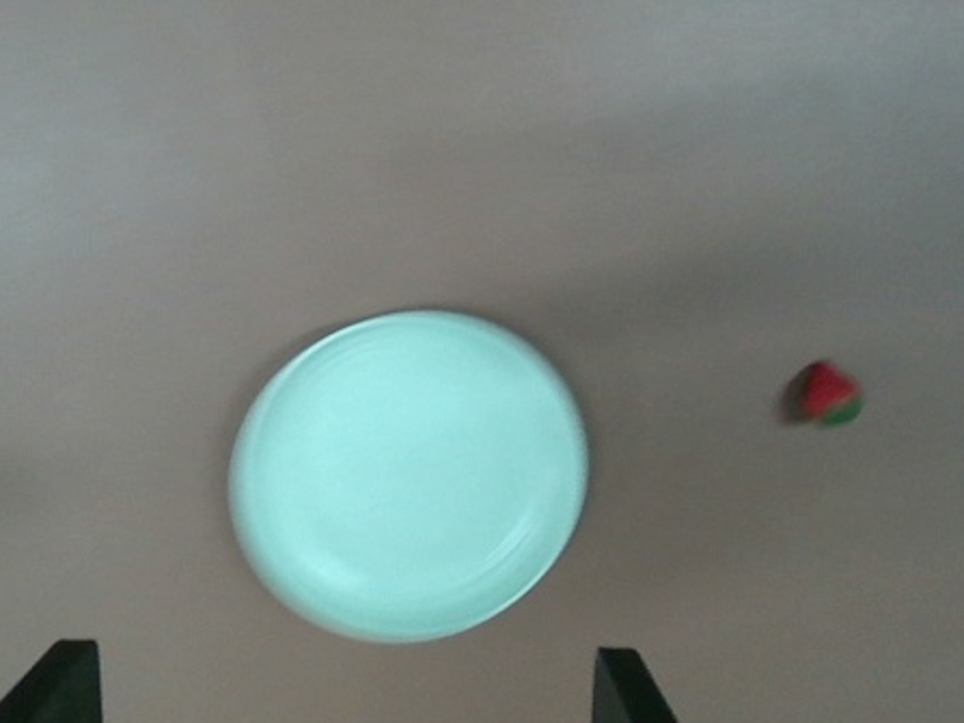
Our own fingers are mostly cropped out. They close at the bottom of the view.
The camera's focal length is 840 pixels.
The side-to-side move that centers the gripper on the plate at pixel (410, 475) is 15 millimeters to the right.
